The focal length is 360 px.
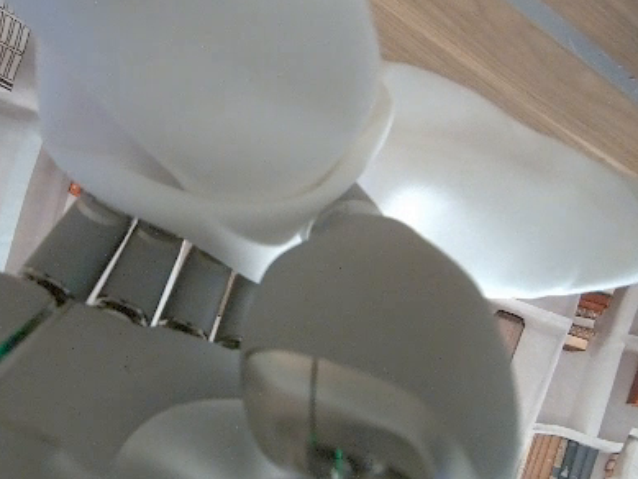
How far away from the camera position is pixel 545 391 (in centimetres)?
77.1

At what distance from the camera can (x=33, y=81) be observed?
351 millimetres

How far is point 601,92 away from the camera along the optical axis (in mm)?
459

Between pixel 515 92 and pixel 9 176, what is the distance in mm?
603

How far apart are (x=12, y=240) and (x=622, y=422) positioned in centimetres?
116.4

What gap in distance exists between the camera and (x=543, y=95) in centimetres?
49.3

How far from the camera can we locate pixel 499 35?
40.9 centimetres

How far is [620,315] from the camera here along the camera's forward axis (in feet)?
2.808

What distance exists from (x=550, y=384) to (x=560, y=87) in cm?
56.9

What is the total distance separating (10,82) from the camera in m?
0.342

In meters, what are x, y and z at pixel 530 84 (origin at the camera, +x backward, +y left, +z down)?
(-0.476, -0.234, -0.164)

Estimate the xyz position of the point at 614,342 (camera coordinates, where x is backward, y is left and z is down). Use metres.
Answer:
(-0.867, -0.572, 0.190)

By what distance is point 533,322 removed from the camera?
2.419 feet

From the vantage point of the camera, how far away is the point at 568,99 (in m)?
0.487

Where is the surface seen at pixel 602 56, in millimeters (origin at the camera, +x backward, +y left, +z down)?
(-404, -257, -159)

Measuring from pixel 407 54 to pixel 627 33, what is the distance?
193mm
